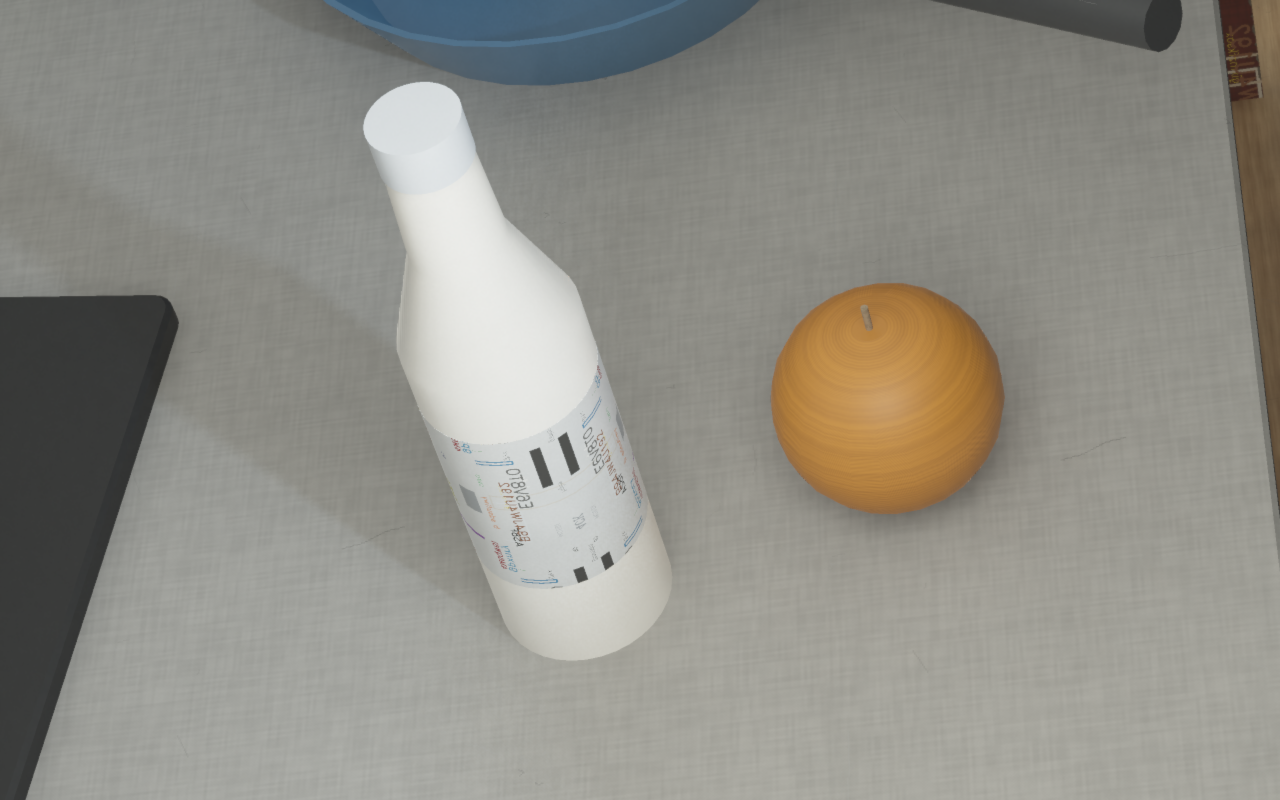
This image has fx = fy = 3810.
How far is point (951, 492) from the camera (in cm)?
126.7
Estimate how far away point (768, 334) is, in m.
1.355
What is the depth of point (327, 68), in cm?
149.5
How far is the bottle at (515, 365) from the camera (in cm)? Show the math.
Physical size: about 5.9 cm
Edges: (416, 401), (593, 338)
Size in the image = sqrt((593 - 416)^2 + (401 - 338)^2) = 188 px
Depth = focal length * physical size / size in the image = 3810 * 5.9 / 188 = 119.6 cm
